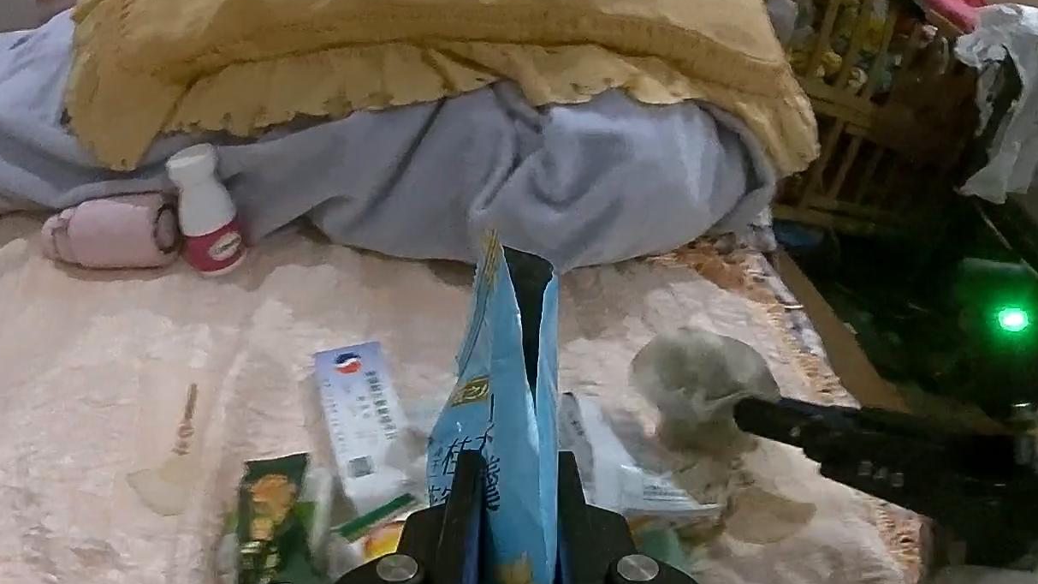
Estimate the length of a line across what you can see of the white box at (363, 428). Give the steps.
True span ~ 4.7 cm
Edges: (329, 437), (405, 419)
Span in the image = sqrt((405 - 329)**2 + (437 - 419)**2) = 78 px
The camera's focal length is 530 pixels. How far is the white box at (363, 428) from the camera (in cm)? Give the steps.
Distance from the camera = focal length * true span / span in the image = 530 * 4.7 / 78 = 31.9 cm
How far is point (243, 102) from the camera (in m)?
0.345
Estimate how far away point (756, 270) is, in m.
0.418
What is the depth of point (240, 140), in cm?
35.5
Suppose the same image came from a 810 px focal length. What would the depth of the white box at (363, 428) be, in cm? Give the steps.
Distance from the camera = focal length * true span / span in the image = 810 * 4.7 / 78 = 48.8 cm
